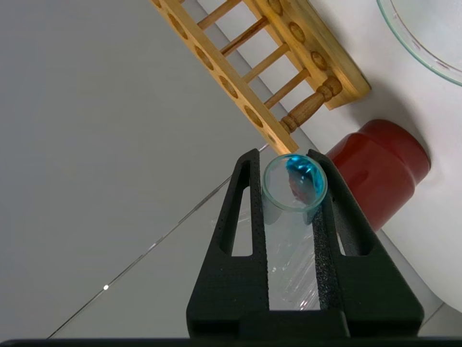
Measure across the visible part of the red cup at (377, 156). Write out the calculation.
True span ~ 7.2 cm
Edges: (360, 129), (406, 201)
Span in the image = sqrt((406 - 360)**2 + (201 - 129)**2) = 85 px
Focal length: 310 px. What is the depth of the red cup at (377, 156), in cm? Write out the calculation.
Distance from the camera = focal length * true span / span in the image = 310 * 7.2 / 85 = 26.3 cm
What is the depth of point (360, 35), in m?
0.220
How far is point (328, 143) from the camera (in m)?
0.418
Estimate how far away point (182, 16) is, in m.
0.223
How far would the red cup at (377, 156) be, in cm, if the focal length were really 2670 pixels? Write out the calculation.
Distance from the camera = focal length * true span / span in the image = 2670 * 7.2 / 85 = 226.2 cm
